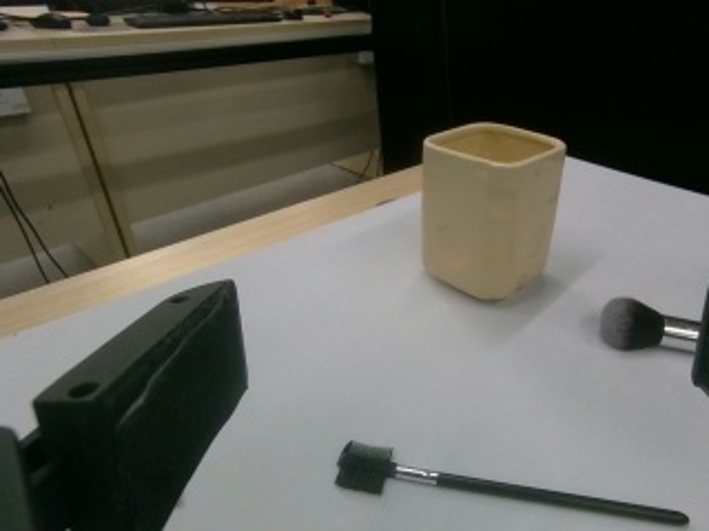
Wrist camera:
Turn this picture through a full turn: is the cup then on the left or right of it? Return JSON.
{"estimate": "right"}
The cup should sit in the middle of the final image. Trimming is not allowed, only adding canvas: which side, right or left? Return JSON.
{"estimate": "right"}
